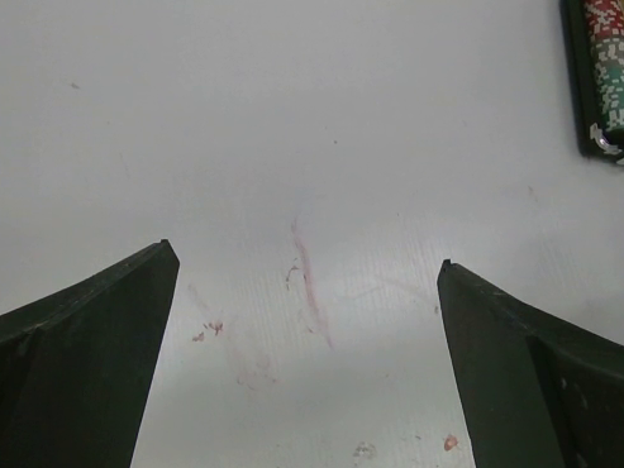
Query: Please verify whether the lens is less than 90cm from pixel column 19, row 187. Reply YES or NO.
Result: YES
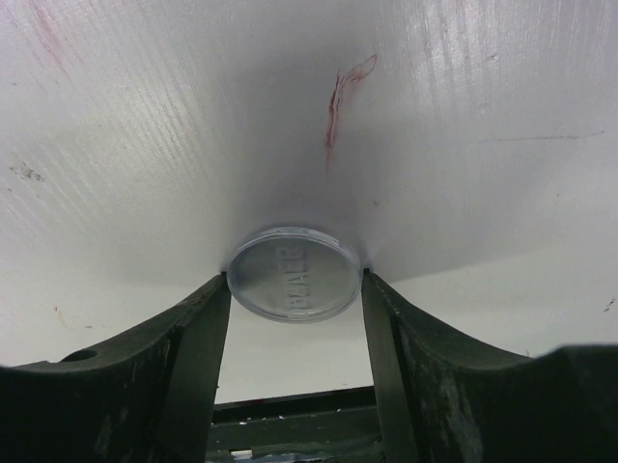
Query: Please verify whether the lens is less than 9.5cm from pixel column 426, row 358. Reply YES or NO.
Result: YES
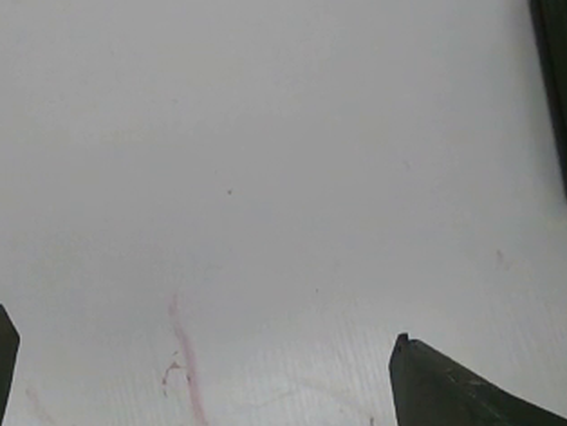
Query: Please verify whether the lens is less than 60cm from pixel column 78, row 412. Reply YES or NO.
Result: YES
